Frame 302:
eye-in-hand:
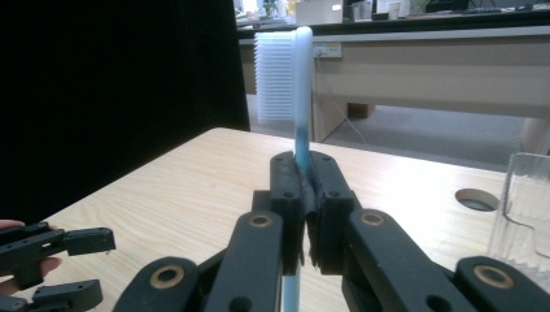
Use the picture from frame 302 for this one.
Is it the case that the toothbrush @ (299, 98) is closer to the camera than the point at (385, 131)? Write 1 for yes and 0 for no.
1
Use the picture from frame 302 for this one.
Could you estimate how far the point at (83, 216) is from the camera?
42.6 centimeters
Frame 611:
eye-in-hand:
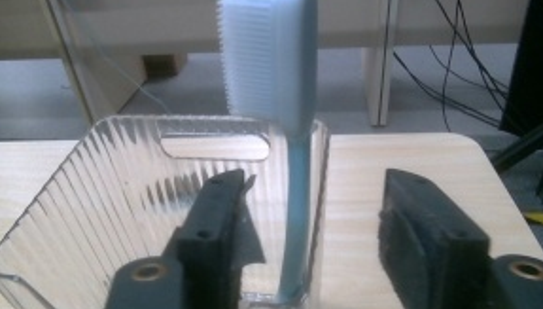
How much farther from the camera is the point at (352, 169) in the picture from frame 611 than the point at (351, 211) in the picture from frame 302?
27.2 centimeters
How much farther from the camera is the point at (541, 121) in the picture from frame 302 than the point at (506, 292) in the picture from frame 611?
135.8 centimeters
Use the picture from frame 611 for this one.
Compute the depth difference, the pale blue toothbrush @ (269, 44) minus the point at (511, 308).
3.1 centimeters
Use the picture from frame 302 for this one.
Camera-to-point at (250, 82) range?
207.1 centimeters
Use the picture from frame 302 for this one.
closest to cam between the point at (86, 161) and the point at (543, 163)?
The point at (543, 163)
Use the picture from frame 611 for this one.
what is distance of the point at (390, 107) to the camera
184.7 centimeters
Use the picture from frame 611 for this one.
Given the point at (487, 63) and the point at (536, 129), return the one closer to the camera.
The point at (536, 129)
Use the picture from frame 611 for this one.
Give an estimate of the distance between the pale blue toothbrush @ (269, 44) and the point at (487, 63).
202.9 centimeters
